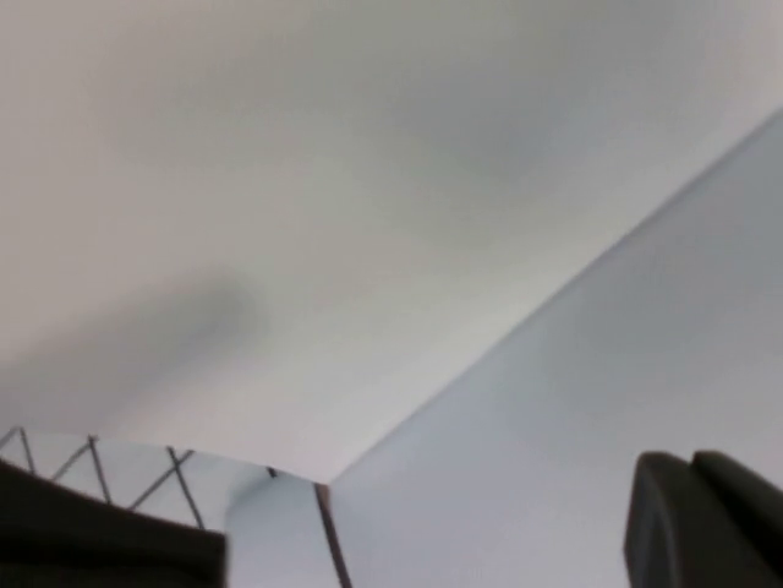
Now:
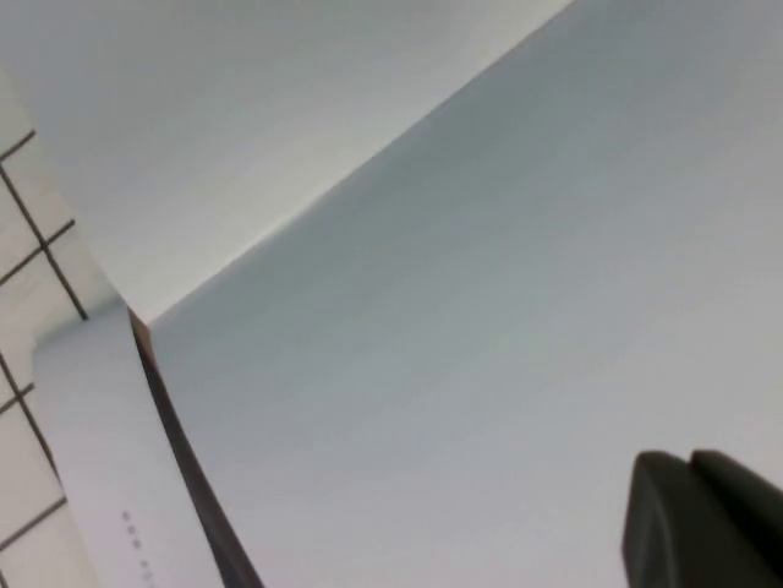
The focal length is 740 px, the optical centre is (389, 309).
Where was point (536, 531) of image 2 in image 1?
out of view
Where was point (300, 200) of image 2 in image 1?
[478, 351]
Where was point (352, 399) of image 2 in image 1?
[550, 570]
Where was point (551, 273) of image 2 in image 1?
[771, 419]
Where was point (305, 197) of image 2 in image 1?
[482, 349]
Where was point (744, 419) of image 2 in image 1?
out of view
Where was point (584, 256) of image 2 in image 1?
out of view
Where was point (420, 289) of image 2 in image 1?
[614, 442]
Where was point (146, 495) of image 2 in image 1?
out of view
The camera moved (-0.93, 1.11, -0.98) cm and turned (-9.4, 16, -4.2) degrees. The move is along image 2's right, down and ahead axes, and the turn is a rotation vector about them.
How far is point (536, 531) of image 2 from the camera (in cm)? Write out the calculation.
In image 1: out of view, so can't triangulate
Depth by eye ≈ 22.3 cm
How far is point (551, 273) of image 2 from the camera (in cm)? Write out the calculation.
In image 1: (771, 419)
Lens distortion: small
Corrected for the turn = (771, 419) rotated by (9.4, -16, 4.2) degrees = (530, 309)
Disparity in y = 309 - 273 = 36 px
Pixels from centre = 309 - 309 = 0 px
Depth = (focal length · move down - pixels from centre · move ahead) / disparity = (740 · 1.11 - 0 · (-0.98)) / 36 = (821.4 - 0) / 36 = 821.4 / 36 = 22.8 cm
